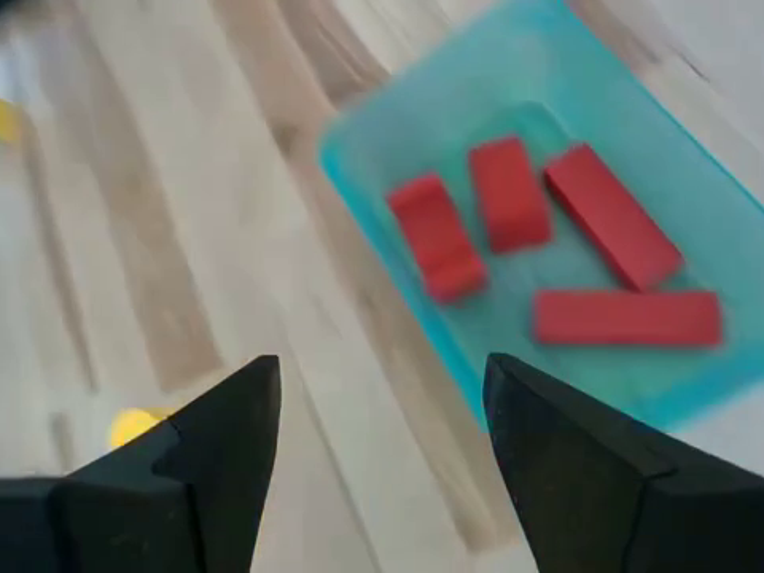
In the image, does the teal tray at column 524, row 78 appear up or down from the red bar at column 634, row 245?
Up.
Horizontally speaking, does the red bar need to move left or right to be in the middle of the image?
Left.
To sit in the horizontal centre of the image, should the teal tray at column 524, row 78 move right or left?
Left.
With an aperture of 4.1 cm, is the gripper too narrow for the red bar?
Nope.
